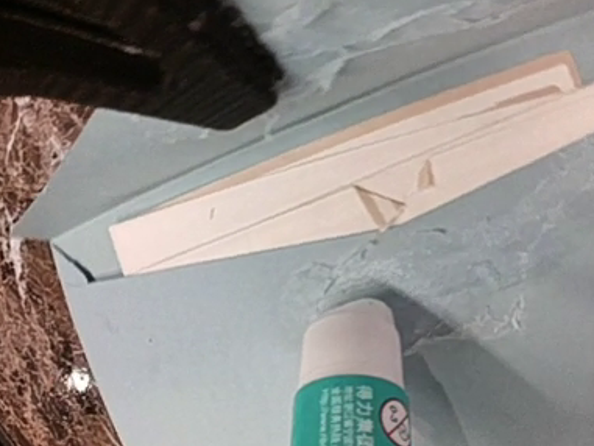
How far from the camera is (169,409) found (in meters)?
0.15

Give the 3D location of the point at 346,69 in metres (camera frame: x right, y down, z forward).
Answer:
(0.009, -0.029, 0.097)

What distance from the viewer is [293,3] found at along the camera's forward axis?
6.7cm

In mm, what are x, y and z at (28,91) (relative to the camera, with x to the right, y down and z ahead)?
(-41, -20, 73)

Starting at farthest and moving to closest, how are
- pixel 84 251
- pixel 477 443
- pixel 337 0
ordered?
pixel 84 251 → pixel 477 443 → pixel 337 0

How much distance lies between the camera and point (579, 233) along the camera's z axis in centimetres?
9.7

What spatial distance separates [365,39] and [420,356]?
0.07m

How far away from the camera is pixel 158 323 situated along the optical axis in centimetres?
14.5

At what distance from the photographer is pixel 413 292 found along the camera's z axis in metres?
0.11

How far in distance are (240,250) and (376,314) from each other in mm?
39

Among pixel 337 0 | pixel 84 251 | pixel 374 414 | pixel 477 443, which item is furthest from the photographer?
pixel 84 251

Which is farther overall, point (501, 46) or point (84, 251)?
point (84, 251)

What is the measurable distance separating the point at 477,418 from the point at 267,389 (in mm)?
53

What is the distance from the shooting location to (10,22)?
6.9 centimetres

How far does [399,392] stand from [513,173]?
49mm

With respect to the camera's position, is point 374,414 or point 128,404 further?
point 128,404

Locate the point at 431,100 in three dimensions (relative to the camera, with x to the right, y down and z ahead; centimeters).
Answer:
(2.7, -2.5, 10.6)

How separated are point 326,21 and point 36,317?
5.96 inches

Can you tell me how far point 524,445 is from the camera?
10.7 cm

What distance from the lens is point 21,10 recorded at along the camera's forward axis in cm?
7.0

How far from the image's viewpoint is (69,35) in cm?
7.2

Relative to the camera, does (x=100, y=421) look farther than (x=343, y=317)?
Yes

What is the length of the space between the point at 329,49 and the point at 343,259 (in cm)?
5.5
